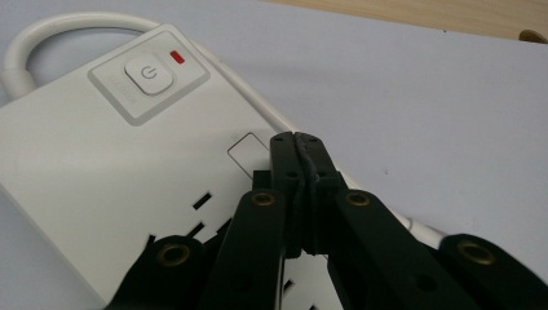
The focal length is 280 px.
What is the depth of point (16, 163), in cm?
9.1
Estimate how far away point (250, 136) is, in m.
0.115
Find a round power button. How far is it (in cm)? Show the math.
Location: (150, 74)
Edge pixels: (135, 58), (164, 90)
Size in the image = √((164 - 135)² + (90 - 58)²) = 43 px
True size ≈ 1.7 cm
Distance from the camera = focal length · true size / size in the image = 280 · 1.7 / 43 = 11.1 cm
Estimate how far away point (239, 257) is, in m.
0.056
